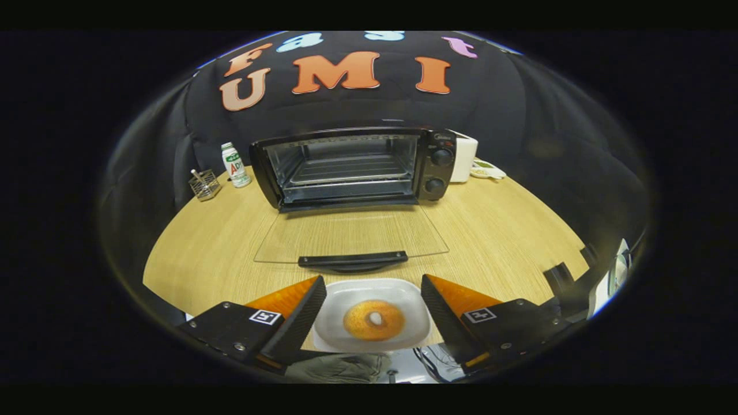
Distance (pixel (337, 307), the pale dish seen at (488, 170))	26.2 inches
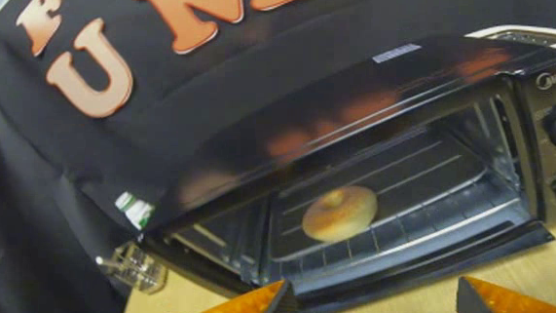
Distance (pixel (488, 86), pixel (130, 55))	29.2 inches
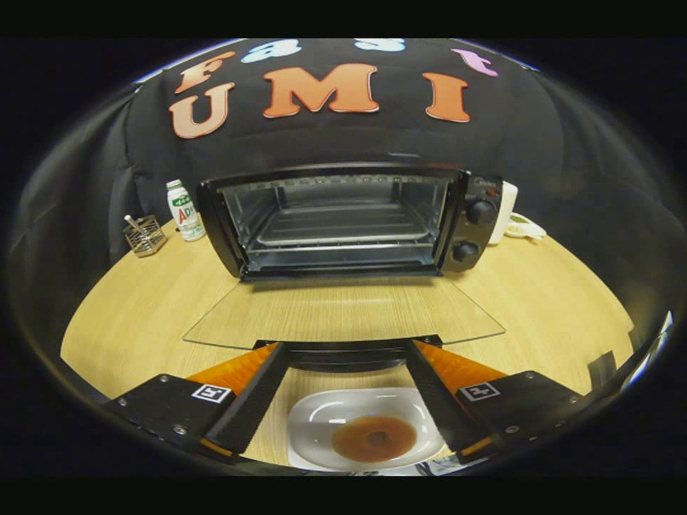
Distance (the wooden table seen at (542, 292), the toaster oven door seen at (343, 310))	13.5 inches
